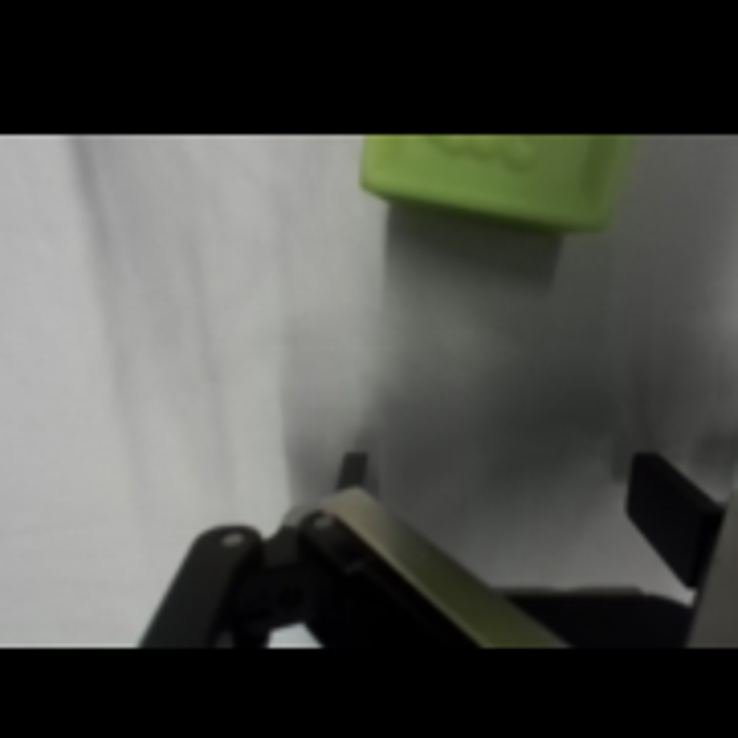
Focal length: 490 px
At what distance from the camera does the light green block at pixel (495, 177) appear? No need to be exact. 103 mm
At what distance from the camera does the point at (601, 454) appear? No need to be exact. 162 mm
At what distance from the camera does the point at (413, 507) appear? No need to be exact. 178 mm
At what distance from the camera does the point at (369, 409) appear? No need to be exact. 172 mm
